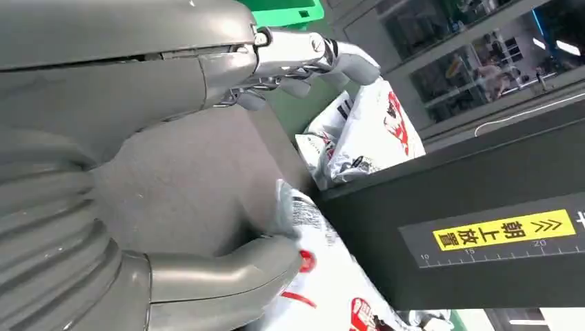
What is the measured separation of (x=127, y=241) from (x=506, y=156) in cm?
24.6

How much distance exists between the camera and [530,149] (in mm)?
190

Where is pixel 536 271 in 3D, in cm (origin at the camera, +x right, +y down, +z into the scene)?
(18.0, 7.7, 21.8)

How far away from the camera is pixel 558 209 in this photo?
0.195 metres

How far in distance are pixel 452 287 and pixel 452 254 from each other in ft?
0.116

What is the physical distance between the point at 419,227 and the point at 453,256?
36mm

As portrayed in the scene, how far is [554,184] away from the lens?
190mm

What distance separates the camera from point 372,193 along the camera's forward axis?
26.2cm

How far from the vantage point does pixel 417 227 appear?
253 millimetres

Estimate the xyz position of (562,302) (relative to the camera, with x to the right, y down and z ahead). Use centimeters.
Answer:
(19.8, 9.9, 21.7)

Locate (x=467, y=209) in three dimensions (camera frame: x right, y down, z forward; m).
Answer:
(0.133, 0.032, 0.225)

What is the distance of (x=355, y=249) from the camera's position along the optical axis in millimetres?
297

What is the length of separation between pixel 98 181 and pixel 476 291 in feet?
0.961

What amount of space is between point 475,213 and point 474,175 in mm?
31

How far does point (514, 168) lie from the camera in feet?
0.650

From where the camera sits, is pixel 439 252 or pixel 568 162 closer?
pixel 568 162

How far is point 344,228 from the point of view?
0.960ft

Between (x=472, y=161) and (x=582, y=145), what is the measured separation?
2.24 inches

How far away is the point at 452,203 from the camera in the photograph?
0.750ft
